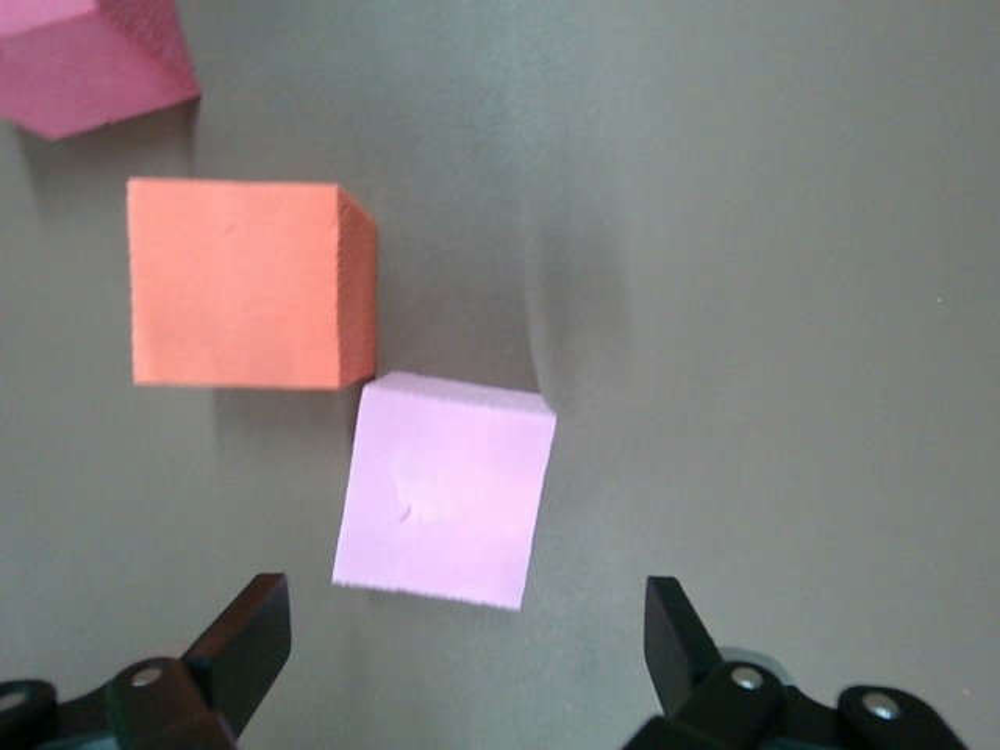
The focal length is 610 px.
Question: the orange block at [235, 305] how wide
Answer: 8 centimeters.

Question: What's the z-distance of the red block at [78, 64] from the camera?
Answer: 19 centimeters.

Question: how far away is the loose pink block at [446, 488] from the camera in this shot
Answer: 19 centimeters.

